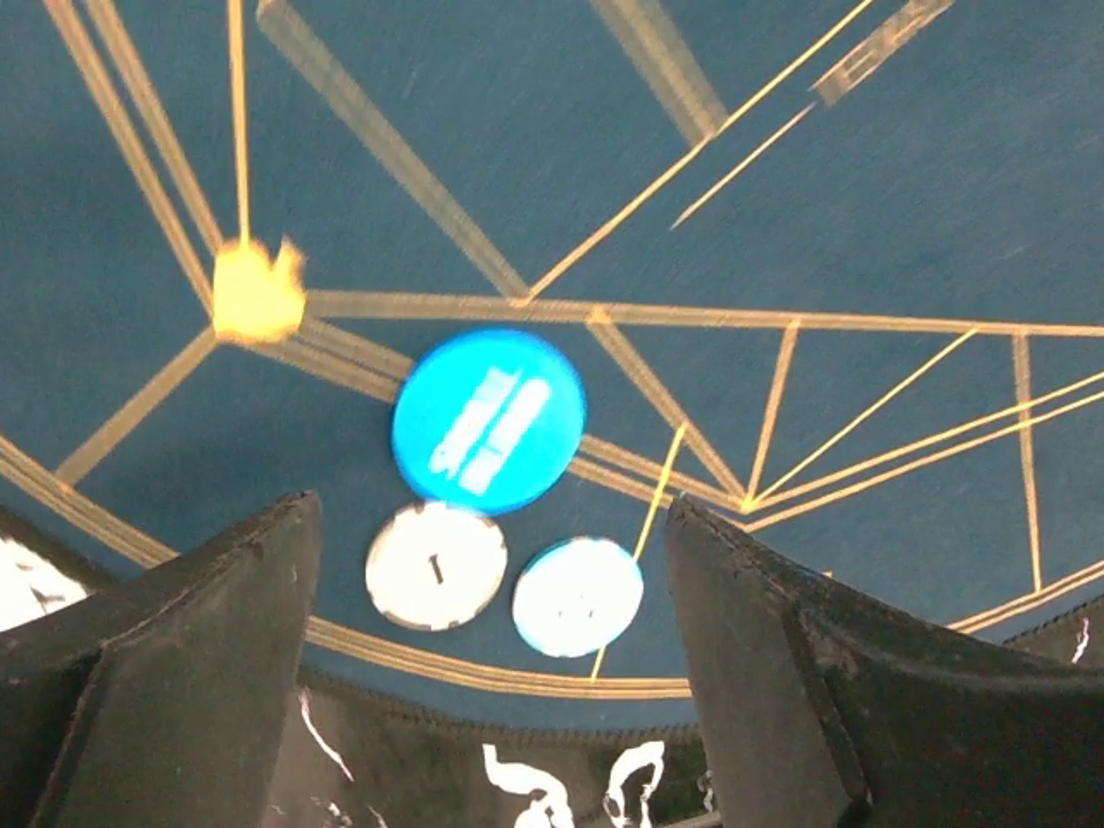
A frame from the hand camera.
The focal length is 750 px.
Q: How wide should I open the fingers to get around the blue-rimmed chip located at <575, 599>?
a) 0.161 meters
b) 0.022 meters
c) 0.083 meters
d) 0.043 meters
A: d
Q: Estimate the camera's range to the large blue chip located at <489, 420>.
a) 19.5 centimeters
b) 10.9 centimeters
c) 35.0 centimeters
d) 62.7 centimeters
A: a
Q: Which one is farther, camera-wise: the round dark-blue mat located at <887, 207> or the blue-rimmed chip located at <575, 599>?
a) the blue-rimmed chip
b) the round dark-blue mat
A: a
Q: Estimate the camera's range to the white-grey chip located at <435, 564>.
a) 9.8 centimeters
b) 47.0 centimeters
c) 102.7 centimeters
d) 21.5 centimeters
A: d
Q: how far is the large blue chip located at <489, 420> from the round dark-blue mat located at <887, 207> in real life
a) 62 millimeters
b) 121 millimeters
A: b
